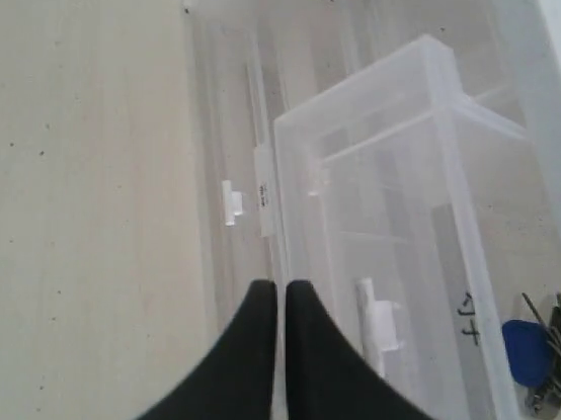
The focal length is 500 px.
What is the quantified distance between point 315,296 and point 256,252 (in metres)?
0.269

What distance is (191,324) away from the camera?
1.064 feet

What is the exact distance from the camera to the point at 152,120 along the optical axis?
347 millimetres

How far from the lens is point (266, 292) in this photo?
0.356 ft

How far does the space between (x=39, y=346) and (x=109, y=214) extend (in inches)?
3.25

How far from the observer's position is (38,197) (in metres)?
0.283

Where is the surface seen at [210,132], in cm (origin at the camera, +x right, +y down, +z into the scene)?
(-5.4, -6.0, 37.9)

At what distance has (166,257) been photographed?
1.066 feet

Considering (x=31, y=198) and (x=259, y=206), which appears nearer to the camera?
(x=31, y=198)

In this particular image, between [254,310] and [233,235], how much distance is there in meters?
0.267

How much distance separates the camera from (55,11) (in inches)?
12.60

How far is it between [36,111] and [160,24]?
12.7cm

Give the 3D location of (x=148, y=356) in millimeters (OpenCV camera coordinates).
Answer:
(-77, 85, 300)

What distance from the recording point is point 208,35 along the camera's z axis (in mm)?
406

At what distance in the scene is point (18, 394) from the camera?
252mm

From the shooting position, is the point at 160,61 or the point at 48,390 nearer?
the point at 48,390

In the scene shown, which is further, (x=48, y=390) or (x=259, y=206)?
(x=259, y=206)

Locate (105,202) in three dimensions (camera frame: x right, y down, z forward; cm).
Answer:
(-10.6, -0.5, 30.8)

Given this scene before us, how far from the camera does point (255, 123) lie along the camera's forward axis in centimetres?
41.5

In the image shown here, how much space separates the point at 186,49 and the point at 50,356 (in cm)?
23.9

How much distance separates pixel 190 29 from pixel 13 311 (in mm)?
245
